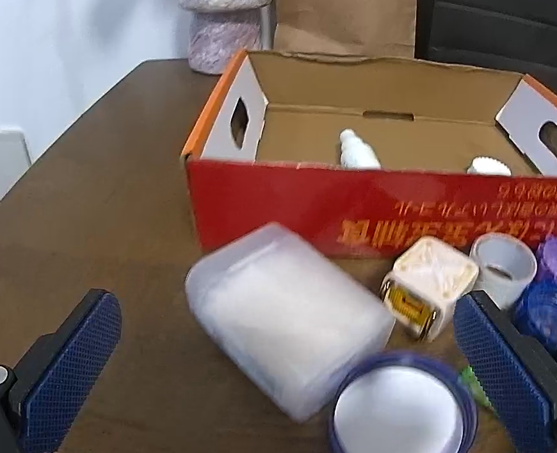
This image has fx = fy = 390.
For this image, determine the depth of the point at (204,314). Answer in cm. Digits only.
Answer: 17.9
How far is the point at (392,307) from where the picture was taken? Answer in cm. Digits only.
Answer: 20.5
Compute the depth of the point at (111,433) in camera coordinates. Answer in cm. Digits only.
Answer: 15.5
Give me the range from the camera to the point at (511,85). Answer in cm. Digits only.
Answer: 37.2
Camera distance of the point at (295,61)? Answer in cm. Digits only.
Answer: 37.9
